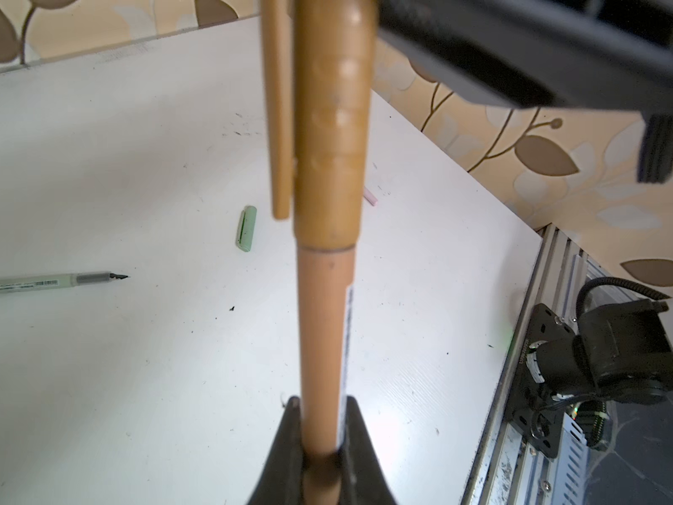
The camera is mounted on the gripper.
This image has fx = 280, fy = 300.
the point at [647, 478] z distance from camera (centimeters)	38
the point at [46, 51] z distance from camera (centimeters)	36
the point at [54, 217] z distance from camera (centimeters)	27
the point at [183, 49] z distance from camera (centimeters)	45
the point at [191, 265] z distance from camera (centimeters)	30
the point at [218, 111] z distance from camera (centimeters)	41
